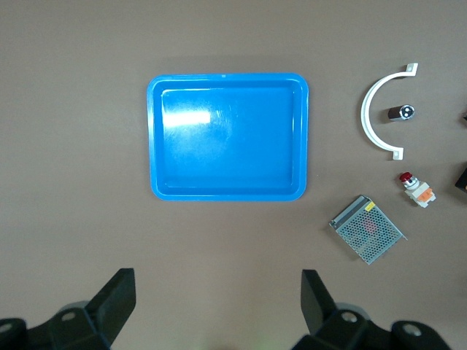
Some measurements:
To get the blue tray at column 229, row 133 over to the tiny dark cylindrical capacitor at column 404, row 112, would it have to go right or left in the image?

right

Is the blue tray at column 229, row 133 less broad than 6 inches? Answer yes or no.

no

